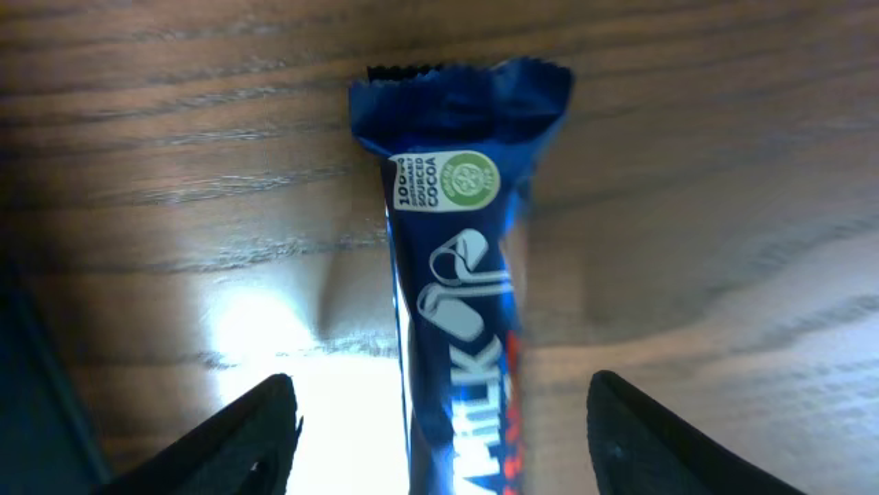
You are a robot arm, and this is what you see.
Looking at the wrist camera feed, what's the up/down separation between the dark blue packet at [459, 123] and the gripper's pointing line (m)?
Roughly 0.058 metres up.
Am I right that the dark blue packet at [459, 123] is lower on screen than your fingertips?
No.
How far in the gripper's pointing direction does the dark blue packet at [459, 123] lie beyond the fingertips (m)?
It's 0.007 metres.
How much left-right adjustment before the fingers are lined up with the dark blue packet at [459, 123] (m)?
My estimate is 0.004 metres right.
